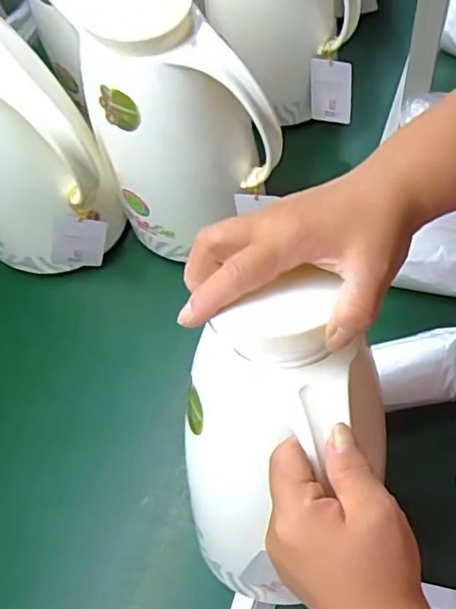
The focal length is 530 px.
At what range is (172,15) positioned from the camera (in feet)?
1.67

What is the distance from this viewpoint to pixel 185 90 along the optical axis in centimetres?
55.1

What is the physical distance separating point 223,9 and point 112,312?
0.38 metres

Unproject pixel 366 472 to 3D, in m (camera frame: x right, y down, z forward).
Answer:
(0.071, 0.086, 0.248)

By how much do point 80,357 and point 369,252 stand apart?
44.2 centimetres

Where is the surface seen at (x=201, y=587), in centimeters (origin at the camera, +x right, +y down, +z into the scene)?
(-2.2, 28.2, 50.1)

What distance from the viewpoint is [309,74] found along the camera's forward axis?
0.71 m

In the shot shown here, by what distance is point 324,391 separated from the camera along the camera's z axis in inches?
11.27

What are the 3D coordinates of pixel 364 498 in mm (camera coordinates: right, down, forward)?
(67, 95, 236)

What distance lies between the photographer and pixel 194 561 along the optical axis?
1.675ft

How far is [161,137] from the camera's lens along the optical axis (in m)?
0.58

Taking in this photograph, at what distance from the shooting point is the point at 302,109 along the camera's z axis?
736 mm

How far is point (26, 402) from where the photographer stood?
641mm

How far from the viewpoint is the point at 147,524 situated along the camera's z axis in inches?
20.97
